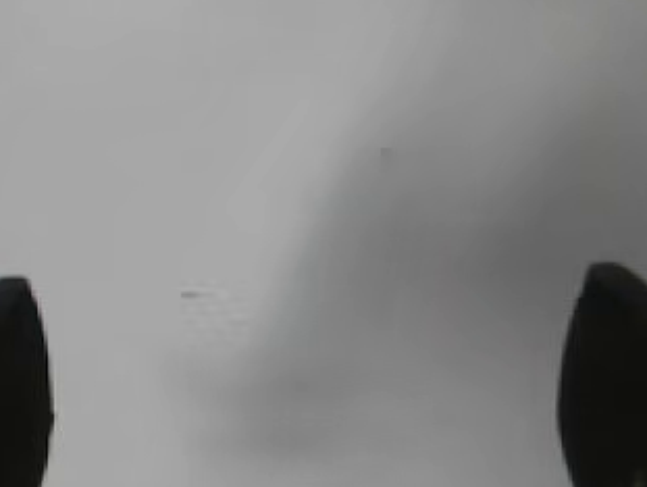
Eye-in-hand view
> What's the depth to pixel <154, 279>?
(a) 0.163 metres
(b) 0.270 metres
b
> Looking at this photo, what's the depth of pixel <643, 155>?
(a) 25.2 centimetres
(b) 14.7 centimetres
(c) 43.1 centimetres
a
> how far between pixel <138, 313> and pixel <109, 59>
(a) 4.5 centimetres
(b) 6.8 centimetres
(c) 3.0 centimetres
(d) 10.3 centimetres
b
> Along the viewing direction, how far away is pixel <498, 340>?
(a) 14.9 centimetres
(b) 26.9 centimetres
b
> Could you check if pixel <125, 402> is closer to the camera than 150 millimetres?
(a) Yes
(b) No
b
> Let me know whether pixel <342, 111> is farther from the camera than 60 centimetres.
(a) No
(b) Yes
a
